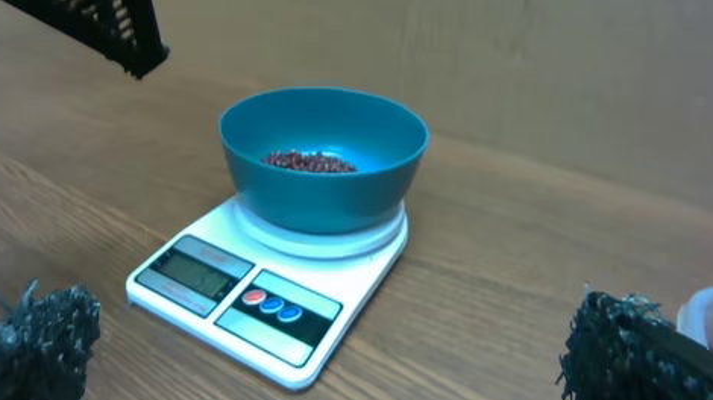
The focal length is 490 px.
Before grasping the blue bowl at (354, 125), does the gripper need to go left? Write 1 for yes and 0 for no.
0
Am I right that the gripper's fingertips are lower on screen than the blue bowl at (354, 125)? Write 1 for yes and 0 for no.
1.
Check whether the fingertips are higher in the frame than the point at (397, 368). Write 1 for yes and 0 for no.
1.
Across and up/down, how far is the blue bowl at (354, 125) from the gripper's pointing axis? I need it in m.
It's 0.012 meters right and 0.115 meters down.
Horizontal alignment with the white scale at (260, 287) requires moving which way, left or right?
Left.
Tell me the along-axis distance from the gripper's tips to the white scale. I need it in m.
That'd be 0.194 meters.
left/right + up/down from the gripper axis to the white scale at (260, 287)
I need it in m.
Go 0.056 meters left and 0.166 meters down.
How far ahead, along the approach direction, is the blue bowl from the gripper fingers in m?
Around 0.362 meters forward.
